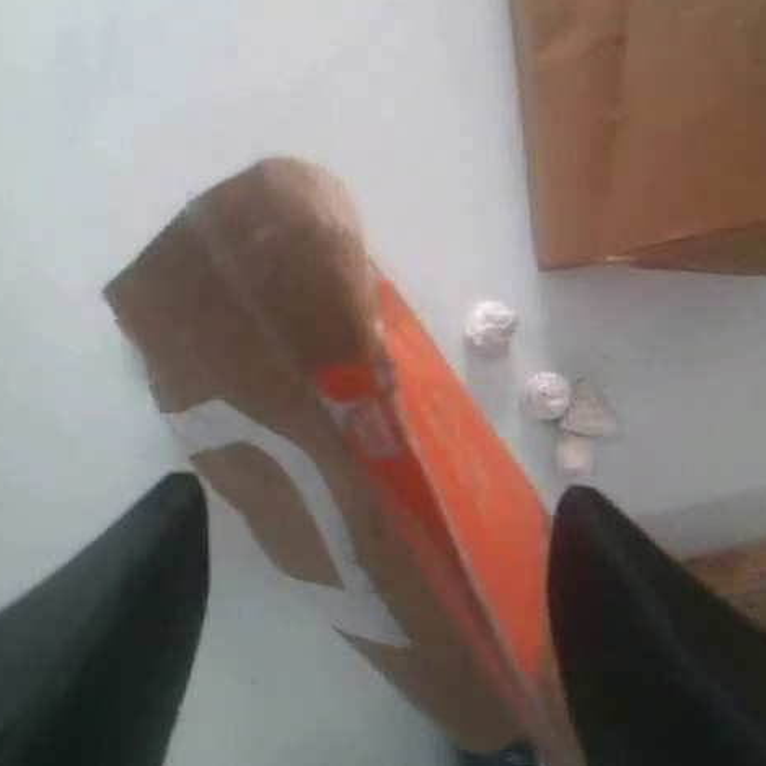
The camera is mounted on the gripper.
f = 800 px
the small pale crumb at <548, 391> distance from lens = 29.1cm.
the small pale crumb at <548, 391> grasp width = 1.7cm.
